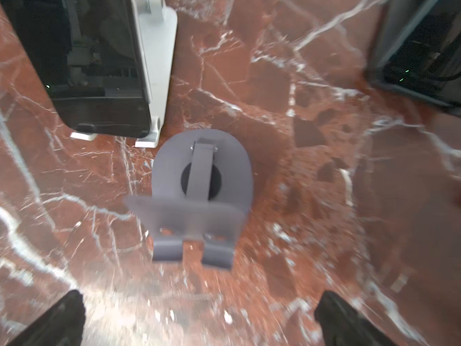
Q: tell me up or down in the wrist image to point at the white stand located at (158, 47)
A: up
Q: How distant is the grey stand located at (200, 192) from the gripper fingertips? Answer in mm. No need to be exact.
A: about 84mm
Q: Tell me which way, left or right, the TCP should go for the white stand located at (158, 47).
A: left
